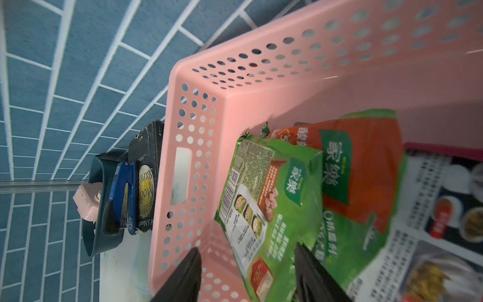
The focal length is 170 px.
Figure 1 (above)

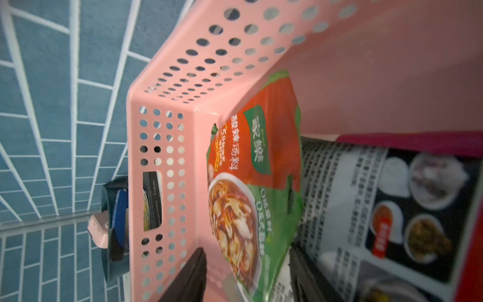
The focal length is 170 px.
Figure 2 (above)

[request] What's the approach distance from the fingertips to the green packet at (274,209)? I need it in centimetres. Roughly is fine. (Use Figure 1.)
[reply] Approximately 5 centimetres.
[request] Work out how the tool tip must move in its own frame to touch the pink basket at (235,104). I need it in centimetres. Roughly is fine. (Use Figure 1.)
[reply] The move is 1 centimetre to the left, 4 centimetres up and 20 centimetres forward.
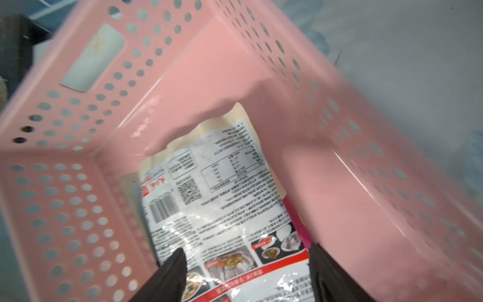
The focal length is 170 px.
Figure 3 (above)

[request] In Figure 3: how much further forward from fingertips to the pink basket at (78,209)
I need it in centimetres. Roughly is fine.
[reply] 8 centimetres along the approach axis.
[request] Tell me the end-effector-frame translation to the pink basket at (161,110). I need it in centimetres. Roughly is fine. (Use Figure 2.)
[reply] Move 11 centimetres to the left, 4 centimetres up and 16 centimetres forward.
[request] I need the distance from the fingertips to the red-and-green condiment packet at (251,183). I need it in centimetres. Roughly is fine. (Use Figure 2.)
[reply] Around 4 centimetres, I'd say.
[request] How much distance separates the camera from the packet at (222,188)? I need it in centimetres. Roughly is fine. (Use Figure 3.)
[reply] The packet at (222,188) sits about 15 centimetres away.
